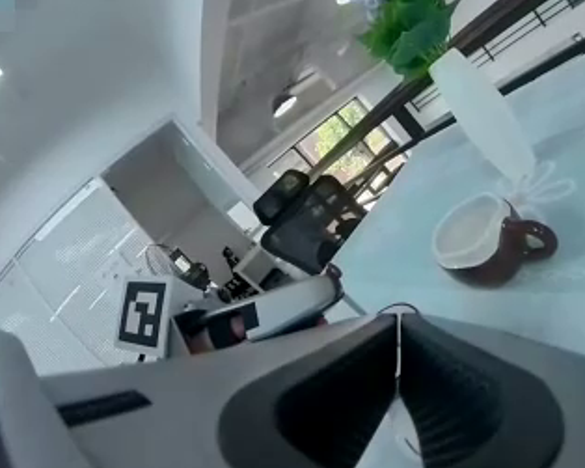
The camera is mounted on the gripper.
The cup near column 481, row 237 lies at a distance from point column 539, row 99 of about 458 mm.
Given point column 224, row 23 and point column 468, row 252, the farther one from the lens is point column 224, row 23.
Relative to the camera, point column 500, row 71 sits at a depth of 3843 mm.
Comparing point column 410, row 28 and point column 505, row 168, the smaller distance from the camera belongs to point column 410, row 28.
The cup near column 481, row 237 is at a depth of 217 mm.
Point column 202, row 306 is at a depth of 259 mm.
